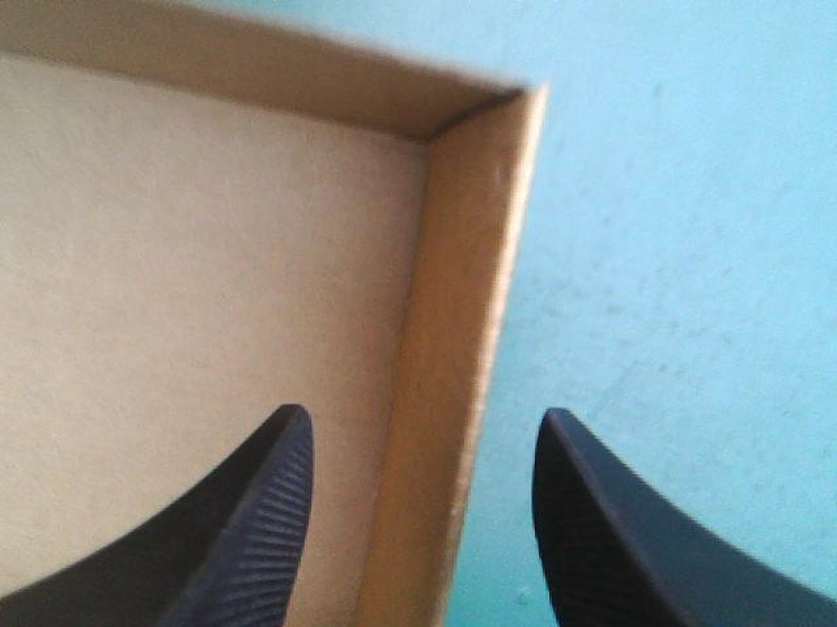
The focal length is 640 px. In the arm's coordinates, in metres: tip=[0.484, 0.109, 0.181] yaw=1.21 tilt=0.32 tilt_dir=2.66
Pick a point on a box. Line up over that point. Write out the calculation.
Box: at (259, 216)
Spot straight below the gripper: (411, 386)
Offset right in the picture ~ -0.048 m
Offset up in the picture ~ 0.048 m
Picture right, in the arm's axes = (cos(yaw), sin(yaw)) = (cos(1.21), sin(1.21)) = (0.353, 0.936)
Picture up, in the arm's axes = (-sin(yaw), cos(yaw)) = (-0.936, 0.353)
Move = offset right * picture right + offset up * picture up = -0.048 * (0.353, 0.936) + 0.048 * (-0.936, 0.353) = (-0.062, -0.028) m
New position = tip + move = (0.484, 0.109) + (-0.062, -0.028) = (0.422, 0.081) m
Length of the move = sqrt((-0.062)**2 + (-0.028)**2) = 0.068 m
Lined up before the move (within 0.02 m)? 0.068 >= 0.02, so no
